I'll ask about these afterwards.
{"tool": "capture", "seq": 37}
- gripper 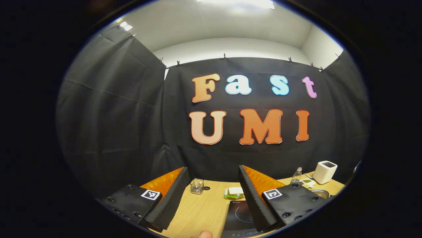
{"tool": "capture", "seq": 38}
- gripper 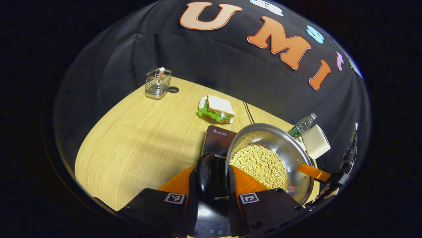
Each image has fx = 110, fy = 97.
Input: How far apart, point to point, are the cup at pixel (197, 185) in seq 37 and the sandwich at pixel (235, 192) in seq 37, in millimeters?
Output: I'd say 243 millimeters.
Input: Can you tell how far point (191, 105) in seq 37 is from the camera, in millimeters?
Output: Estimated at 955 millimeters.
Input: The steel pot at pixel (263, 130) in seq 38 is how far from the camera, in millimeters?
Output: Depth: 217 millimeters.
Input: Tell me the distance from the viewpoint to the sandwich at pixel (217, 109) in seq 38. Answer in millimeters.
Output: 372 millimeters from the camera.
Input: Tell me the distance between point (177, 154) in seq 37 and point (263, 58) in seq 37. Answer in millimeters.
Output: Around 1444 millimeters, point to point.
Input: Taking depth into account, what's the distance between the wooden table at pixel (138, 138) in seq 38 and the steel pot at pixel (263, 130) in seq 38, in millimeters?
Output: They're about 309 millimeters apart.
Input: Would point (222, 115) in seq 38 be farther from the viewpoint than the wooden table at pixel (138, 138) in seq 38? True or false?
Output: True.
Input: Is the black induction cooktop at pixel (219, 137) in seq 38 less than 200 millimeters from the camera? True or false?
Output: False.
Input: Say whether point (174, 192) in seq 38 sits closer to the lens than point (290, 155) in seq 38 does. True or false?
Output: True.
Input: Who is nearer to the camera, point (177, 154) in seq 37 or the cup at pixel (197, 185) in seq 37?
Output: I'd say the cup at pixel (197, 185) in seq 37.
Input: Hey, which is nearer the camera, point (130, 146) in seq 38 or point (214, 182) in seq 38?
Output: That's point (214, 182) in seq 38.
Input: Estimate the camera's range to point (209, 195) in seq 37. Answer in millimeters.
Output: Maybe 526 millimeters.
